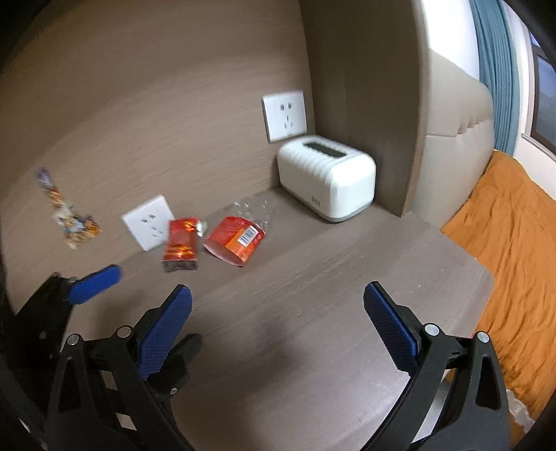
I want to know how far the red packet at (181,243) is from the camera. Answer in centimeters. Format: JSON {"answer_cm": 30.1}
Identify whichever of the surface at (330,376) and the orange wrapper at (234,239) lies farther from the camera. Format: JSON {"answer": "orange wrapper at (234,239)"}
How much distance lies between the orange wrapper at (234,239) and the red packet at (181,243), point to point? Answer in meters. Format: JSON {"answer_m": 0.091}
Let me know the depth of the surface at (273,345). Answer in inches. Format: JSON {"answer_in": 8.2}
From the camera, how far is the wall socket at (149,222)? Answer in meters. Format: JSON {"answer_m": 0.326}
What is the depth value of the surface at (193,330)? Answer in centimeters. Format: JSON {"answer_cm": 22.8}
